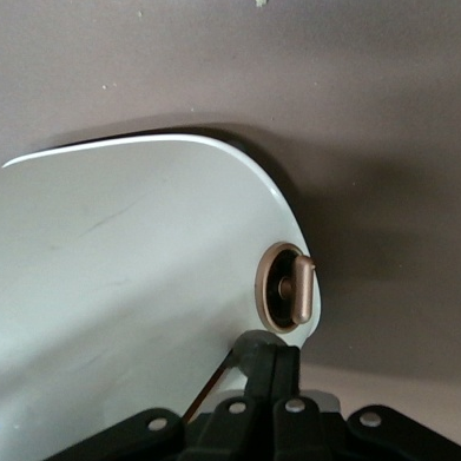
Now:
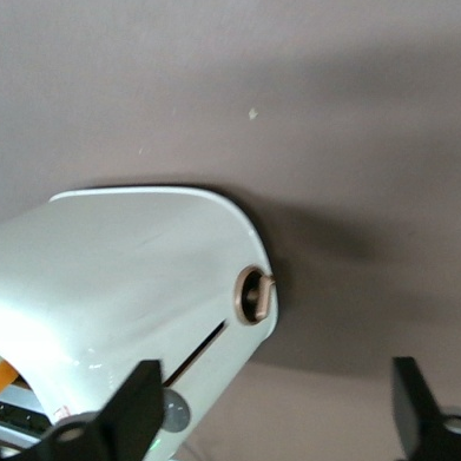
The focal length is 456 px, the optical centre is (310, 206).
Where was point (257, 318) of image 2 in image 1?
[296, 321]
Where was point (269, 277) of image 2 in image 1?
[307, 258]
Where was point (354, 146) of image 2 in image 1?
[436, 30]
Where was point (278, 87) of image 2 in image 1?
out of view
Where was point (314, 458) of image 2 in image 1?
out of view
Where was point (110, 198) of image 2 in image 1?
[69, 158]
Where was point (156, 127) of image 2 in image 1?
[118, 46]
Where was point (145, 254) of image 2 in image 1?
[98, 244]
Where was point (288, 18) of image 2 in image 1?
out of view
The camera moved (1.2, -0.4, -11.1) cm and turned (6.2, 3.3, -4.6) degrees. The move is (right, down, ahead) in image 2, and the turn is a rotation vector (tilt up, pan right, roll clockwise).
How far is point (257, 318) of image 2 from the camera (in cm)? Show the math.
Match in image 1: (296, 321)
Lens distortion: small
With the camera's turn undone = (296, 321) rotated by (-6.2, -3.3, 4.6) degrees = (257, 373)
Shift in y = 373 - 318 = 55 px
Pixels from centre = 373 - 206 = 167 px
Depth = (focal length · move down - pixels from centre · move ahead) / shift = (456 · (-0.4) - 167 · (-11.1)) / 55 = (-182.4 - (-1853.7)) / 55 = 1671.3 / 55 = 30.4 cm
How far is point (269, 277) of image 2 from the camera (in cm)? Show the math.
Match in image 1: (307, 258)
Lens distortion: small
With the camera's turn undone = (307, 258) rotated by (-6.2, -3.3, 4.6) degrees = (274, 307)
Shift in y = 307 - 277 = 30 px
Pixels from centre = 307 - 206 = 101 px
Depth = (focal length · move down - pixels from centre · move ahead) / shift = (456 · (-0.4) - 101 · (-11.1)) / 30 = (-182.4 - (-1121.1)) / 30 = 938.7 / 30 = 31.3 cm
